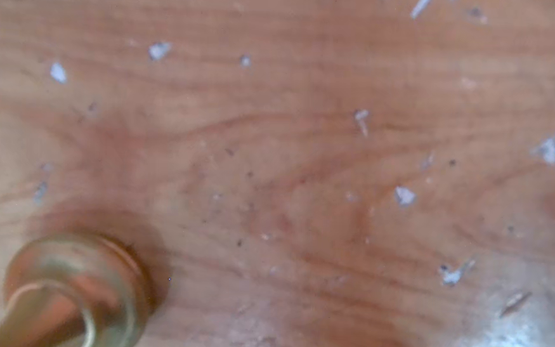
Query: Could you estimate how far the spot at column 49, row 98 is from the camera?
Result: 8.8 centimeters.
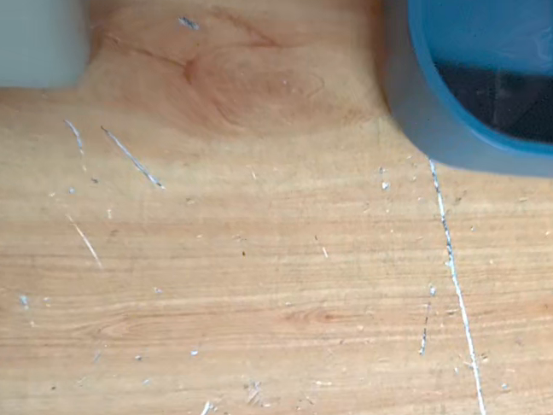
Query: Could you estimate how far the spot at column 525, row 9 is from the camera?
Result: 30.9 centimeters.
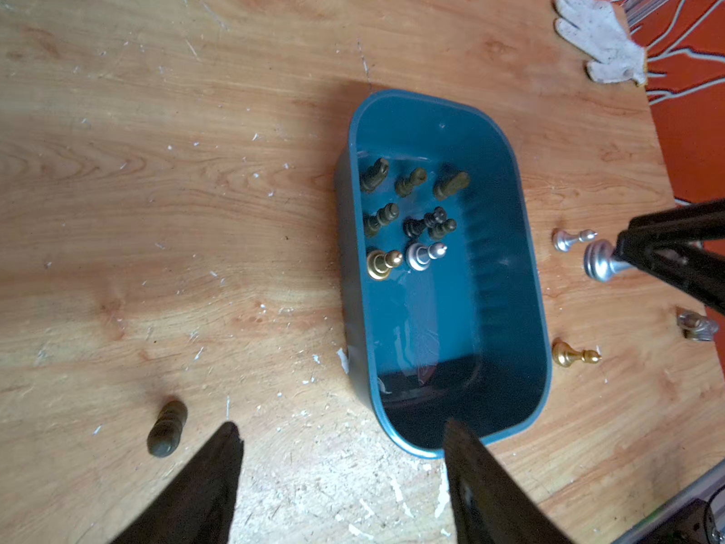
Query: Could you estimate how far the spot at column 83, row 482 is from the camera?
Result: 16.8 centimeters.
